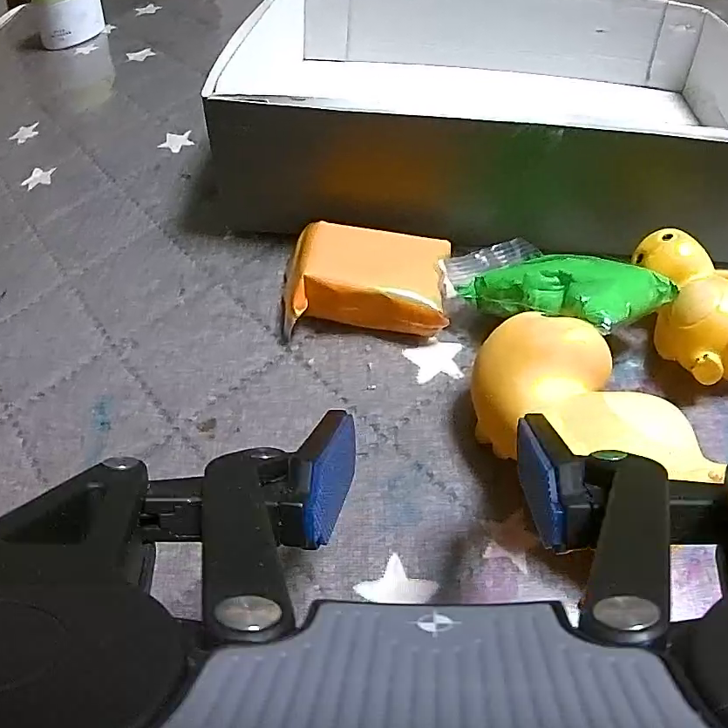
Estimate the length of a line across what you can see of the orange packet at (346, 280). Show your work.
Physical size ≈ 6.0 cm
Edges: (286, 279), (442, 284)
Size in the image = √((442 - 286)² + (284 - 279)²) = 156 px
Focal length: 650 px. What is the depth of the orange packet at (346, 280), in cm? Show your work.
Depth = focal length · physical size / size in the image = 650 · 6.0 / 156 = 25.0 cm
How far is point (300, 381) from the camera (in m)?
0.236
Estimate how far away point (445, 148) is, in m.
0.254
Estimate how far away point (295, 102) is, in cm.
24.4
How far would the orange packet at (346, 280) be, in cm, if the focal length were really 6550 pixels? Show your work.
Depth = focal length · physical size / size in the image = 6550 · 6.0 / 156 = 251.9 cm
